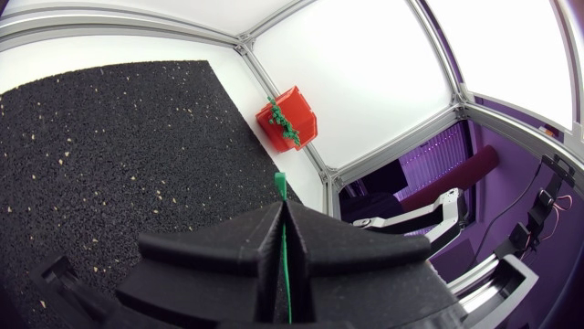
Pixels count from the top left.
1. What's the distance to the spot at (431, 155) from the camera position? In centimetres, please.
239.9
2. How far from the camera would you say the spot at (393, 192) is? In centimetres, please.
192.2
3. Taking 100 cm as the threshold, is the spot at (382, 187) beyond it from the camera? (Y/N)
Y
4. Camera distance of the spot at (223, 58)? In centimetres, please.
58.8
